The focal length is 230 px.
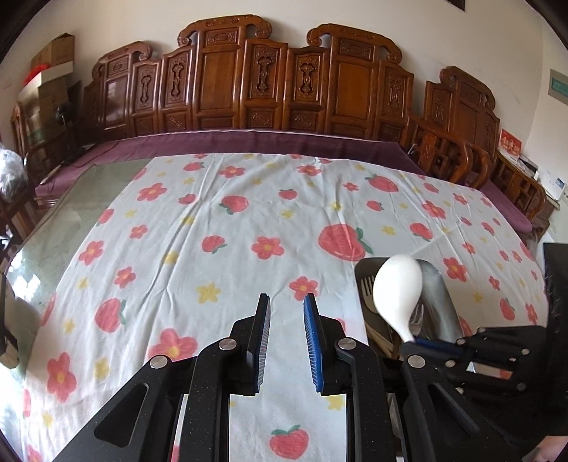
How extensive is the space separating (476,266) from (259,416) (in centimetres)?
43.2

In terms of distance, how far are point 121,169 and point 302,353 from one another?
0.64m

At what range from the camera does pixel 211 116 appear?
3.506ft

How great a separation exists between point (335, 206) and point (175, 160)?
419mm

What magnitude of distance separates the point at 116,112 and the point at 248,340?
5.295 feet

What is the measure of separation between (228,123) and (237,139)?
0.24 m

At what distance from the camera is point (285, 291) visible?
26.6 cm

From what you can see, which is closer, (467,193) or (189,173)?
(189,173)

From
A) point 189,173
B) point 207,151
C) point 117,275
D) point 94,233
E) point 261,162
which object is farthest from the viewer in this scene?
point 207,151

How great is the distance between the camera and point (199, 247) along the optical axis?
0.31 m

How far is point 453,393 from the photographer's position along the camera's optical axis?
0.04 meters

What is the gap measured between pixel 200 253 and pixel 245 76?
1068mm

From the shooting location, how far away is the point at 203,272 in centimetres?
27.8

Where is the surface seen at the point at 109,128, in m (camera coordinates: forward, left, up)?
(1.042, 1.132, 0.686)

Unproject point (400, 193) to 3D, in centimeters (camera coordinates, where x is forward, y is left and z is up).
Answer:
(47.3, -26.8, 9.0)

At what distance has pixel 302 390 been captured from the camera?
7.03 inches

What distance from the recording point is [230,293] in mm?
258

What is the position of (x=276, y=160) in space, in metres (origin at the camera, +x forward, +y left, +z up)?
(0.528, 0.019, 0.168)

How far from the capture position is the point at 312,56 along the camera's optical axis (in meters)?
0.92

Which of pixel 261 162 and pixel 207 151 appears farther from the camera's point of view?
pixel 207 151

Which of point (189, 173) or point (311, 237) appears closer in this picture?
point (311, 237)

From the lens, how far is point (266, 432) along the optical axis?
14.4cm

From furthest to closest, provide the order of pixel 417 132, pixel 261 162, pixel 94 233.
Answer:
pixel 417 132
pixel 261 162
pixel 94 233
